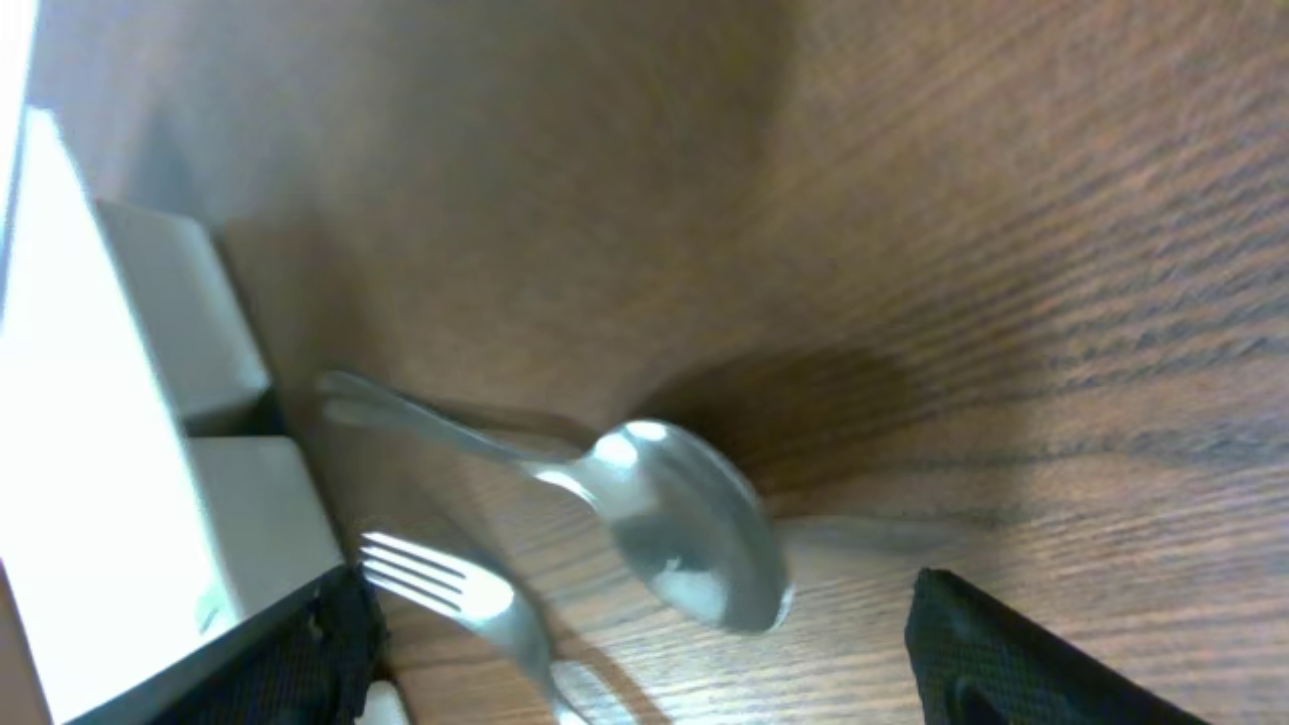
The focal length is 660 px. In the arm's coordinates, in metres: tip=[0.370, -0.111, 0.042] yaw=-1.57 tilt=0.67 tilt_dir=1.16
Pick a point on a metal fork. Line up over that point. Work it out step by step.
Metal fork: at (432, 576)
Where the gripper would land: (783, 495)
Gap right in the picture ≈ -0.115 m
Gap up in the picture ≈ -0.053 m
Picture right, in the arm's axes = (cos(yaw), sin(yaw)) = (cos(-1.57), sin(-1.57)) = (0.001, -1.000)
Picture up, in the arm's axes = (-sin(yaw), cos(yaw)) = (1.000, 0.001)
Move = gap right × picture right + gap up × picture up = -0.115 × (0.001, -1.000) + (-0.053) × (1.000, 0.001) = (-0.053, 0.115) m
New position = tip + move = (0.370, -0.111) + (-0.053, 0.115) = (0.317, 0.004) m
Distance to move = √((-0.053)² + 0.115²) = 0.127 m
Lined up before moving (within 0.02 m)? 0.127 ≥ 0.02, so no
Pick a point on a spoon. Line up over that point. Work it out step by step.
Spoon: at (669, 494)
Where the gripper would land: (783, 495)
Gap right in the picture ≈ -0.019 m
Gap up in the picture ≈ 0.000 m
Picture right, in the arm's axes = (cos(yaw), sin(yaw)) = (cos(-1.57), sin(-1.57)) = (0.001, -1.000)
Picture up, in the arm's axes = (-sin(yaw), cos(yaw)) = (1.000, 0.001)
Move = gap right × picture right + gap up × picture up = -0.019 × (0.001, -1.000) + 0.000 × (1.000, 0.001) = (0.000, 0.019) m
New position = tip + move = (0.370, -0.111) + (0.000, 0.019) = (0.370, -0.092) m
Distance to move = √(0.000² + 0.019²) = 0.019 m
Lined up before moving (within 0.02 m)? 0.019 < 0.02, so yes
